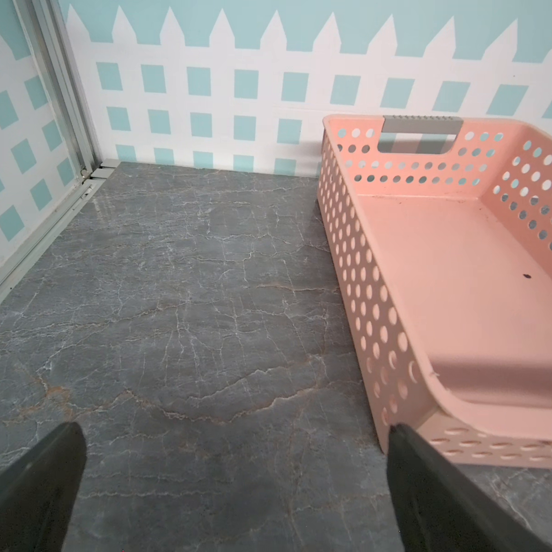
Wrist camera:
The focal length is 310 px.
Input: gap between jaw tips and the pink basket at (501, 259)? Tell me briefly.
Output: About 32.8 cm.
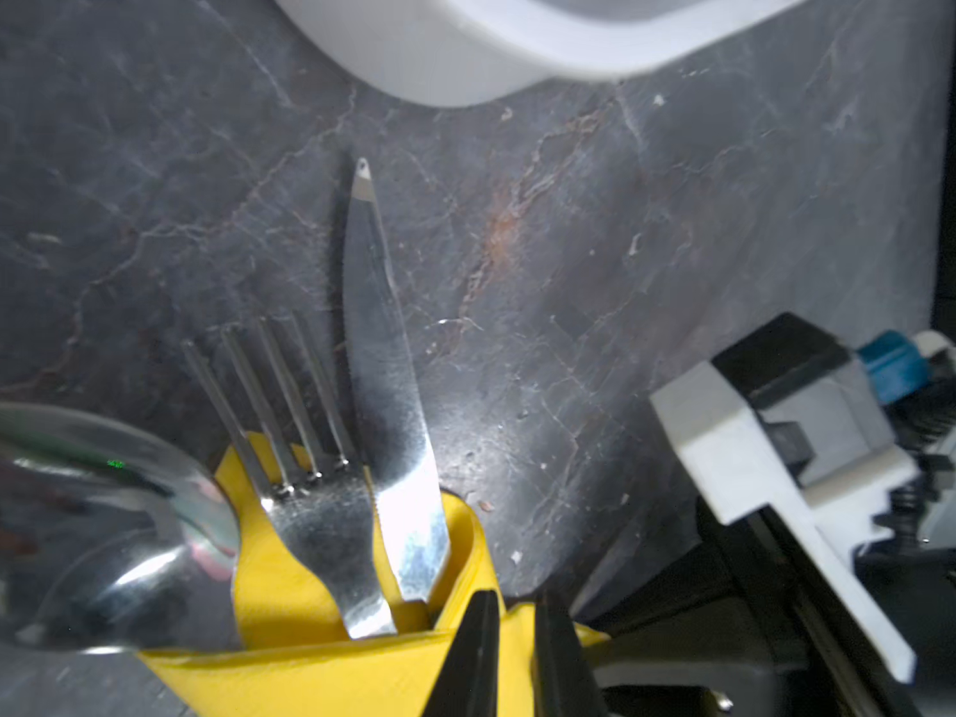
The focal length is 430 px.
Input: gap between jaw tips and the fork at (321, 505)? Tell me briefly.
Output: About 5.9 cm.
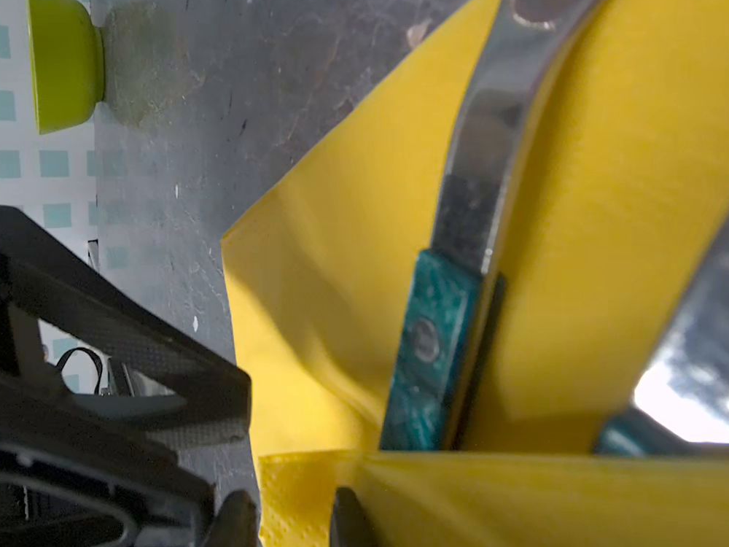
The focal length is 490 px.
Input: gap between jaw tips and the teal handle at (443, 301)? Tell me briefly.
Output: About 5.4 cm.
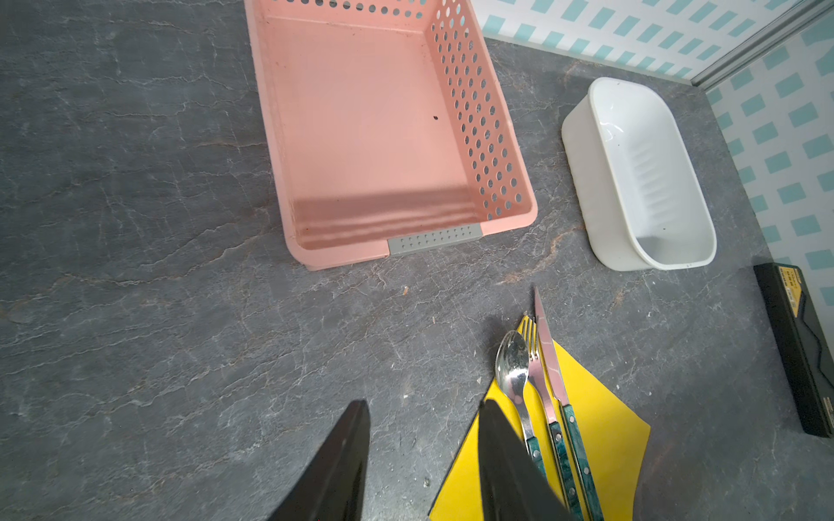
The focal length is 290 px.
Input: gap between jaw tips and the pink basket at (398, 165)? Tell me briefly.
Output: About 26.7 cm.
